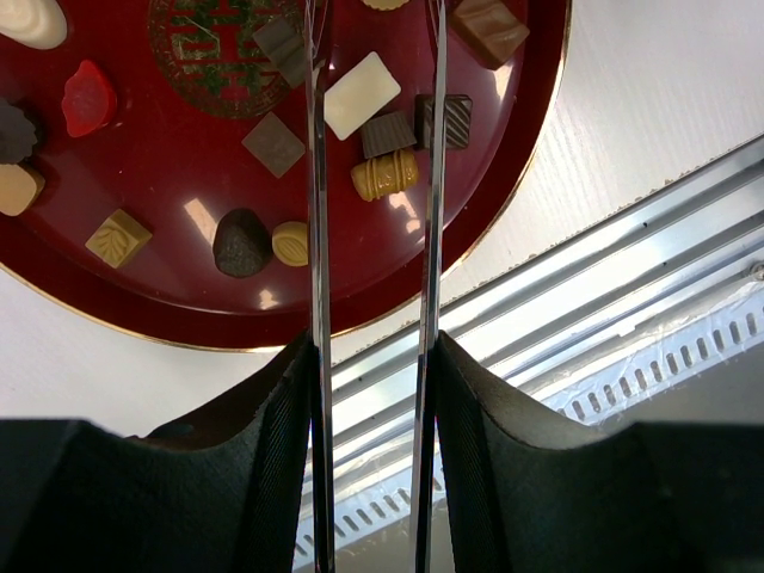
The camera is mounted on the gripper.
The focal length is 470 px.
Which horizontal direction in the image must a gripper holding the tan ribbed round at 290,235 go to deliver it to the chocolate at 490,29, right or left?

right

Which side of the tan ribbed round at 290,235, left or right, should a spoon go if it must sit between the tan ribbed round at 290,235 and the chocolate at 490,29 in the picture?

right

